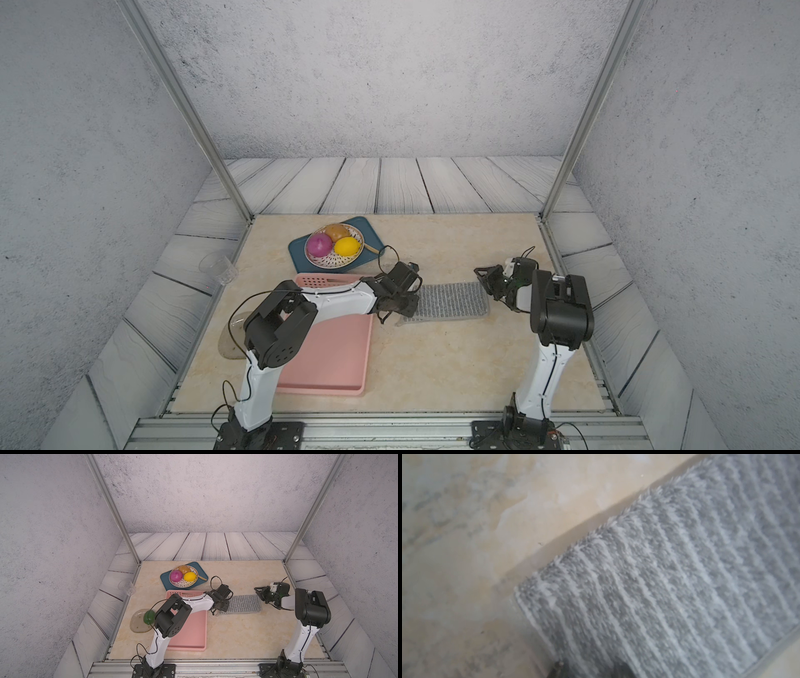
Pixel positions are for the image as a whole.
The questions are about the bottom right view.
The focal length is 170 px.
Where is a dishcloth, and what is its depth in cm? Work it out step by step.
Location: (679, 593)
Edge pixels: (649, 489), (768, 653)
Size in pixels = √((768 - 649)² + (653 - 489)²) = 203 px
Real size ≈ 12.0 cm
Distance from the camera = focal length × real size / size in pixels = 170 × 12.0 / 203 = 10.0 cm
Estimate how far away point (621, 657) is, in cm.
9.1
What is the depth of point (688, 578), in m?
0.097
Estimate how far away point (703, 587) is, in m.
0.098
